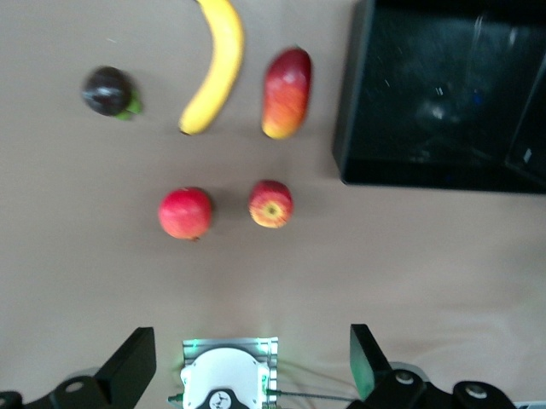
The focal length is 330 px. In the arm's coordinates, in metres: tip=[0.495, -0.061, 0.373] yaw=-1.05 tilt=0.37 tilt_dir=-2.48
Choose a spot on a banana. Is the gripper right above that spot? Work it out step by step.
Banana: pixel (211, 95)
Spot straight below the gripper: (253, 138)
Offset right in the image ≈ -0.053 m
Offset up in the image ≈ 0.070 m
Image right, in the arm's axes = (cos(yaw), sin(yaw)) = (cos(-1.05), sin(-1.05)) = (0.498, -0.867)
Image up, in the arm's axes = (-sin(yaw), cos(yaw)) = (0.867, 0.498)
Move = offset right * image right + offset up * image up = -0.053 * (0.498, -0.867) + 0.070 * (0.867, 0.498) = (0.034, 0.081) m
New position = tip + move = (0.495, -0.061) + (0.034, 0.081) = (0.529, 0.020) m
Length of the move = sqrt(0.034^2 + 0.081^2) = 0.088 m
Lined up (within 0.02 m)? 0.088 >= 0.02, so no
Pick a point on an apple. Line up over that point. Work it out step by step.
Apple: pixel (270, 202)
Spot straight below the gripper: (253, 138)
Offset right in the image ≈ 0.020 m
Offset up in the image ≈ -0.077 m
Image right, in the arm's axes = (cos(yaw), sin(yaw)) = (cos(-1.05), sin(-1.05)) = (0.498, -0.867)
Image up, in the arm's axes = (-sin(yaw), cos(yaw)) = (0.867, 0.498)
Move = offset right * image right + offset up * image up = 0.020 * (0.498, -0.867) + (-0.077) * (0.867, 0.498) = (-0.057, -0.056) m
New position = tip + move = (0.495, -0.061) + (-0.057, -0.056) = (0.438, -0.117) m
Length of the move = sqrt((-0.057)^2 + (-0.056)^2) = 0.080 m
Already lined up (within 0.02 m)? 0.080 >= 0.02, so no
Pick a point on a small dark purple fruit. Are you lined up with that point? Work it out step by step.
Small dark purple fruit: pixel (107, 93)
Spot straight below the gripper: (253, 138)
Offset right in the image ≈ -0.181 m
Offset up in the image ≈ 0.081 m
Image right, in the arm's axes = (cos(yaw), sin(yaw)) = (cos(-1.05), sin(-1.05)) = (0.498, -0.867)
Image up, in the arm's axes = (-sin(yaw), cos(yaw)) = (0.867, 0.498)
Move = offset right * image right + offset up * image up = -0.181 * (0.498, -0.867) + 0.081 * (0.867, 0.498) = (-0.020, 0.197) m
New position = tip + move = (0.495, -0.061) + (-0.020, 0.197) = (0.475, 0.136) m
Length of the move = sqrt((-0.020)^2 + 0.197^2) = 0.198 m
Lined up (within 0.02 m)? 0.198 >= 0.02, so no
